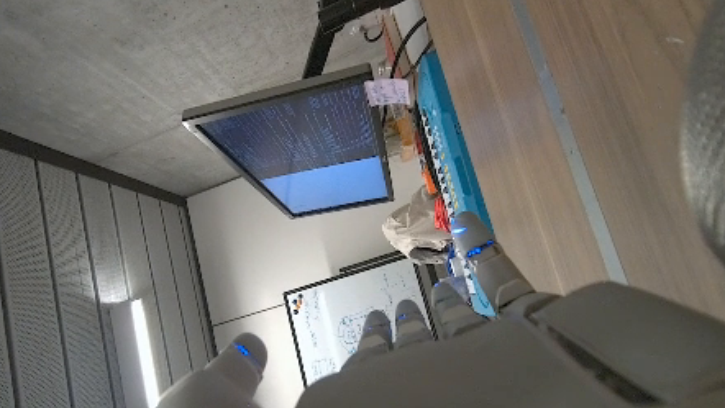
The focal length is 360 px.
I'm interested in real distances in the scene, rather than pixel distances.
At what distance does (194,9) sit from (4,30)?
1.775ft

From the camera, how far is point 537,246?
0.372m

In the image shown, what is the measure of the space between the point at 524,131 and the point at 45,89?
162.0 cm

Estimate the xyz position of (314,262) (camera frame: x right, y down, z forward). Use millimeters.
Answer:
(-319, 358, 2301)

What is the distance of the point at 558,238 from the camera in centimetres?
31.9

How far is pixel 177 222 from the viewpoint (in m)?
2.289

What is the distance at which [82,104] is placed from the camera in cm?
139.6

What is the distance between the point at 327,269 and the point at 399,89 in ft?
5.663

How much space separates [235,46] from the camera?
55.69 inches

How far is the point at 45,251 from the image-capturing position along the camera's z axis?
1375 mm

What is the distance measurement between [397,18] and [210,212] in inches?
70.41

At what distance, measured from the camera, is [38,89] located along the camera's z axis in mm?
1261

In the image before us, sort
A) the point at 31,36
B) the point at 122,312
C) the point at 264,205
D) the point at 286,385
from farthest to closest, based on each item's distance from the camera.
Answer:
the point at 264,205 > the point at 286,385 > the point at 122,312 > the point at 31,36

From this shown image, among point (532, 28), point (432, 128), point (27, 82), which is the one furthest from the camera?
point (27, 82)

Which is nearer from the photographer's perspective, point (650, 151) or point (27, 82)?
point (650, 151)

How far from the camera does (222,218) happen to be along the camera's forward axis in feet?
7.920

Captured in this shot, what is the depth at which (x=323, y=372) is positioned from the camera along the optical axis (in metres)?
1.917

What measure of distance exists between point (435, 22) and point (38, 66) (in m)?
1.363

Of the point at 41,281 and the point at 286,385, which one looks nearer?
the point at 41,281

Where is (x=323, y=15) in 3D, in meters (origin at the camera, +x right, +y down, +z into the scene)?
(-0.072, -0.298, 0.675)

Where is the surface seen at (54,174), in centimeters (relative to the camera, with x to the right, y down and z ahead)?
(-138.8, -12.1, 154.8)

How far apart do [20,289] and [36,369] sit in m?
0.284

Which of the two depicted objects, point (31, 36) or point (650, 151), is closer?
point (650, 151)
